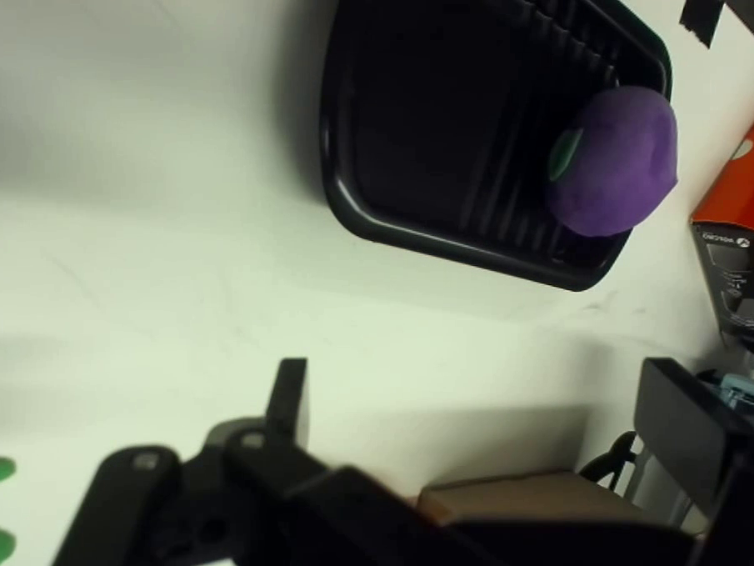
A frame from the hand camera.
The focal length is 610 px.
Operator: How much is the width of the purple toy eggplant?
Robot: 6.7 cm
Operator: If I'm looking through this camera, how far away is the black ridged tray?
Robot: 28.1 cm
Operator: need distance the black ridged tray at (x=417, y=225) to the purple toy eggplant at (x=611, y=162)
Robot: 12.0 cm
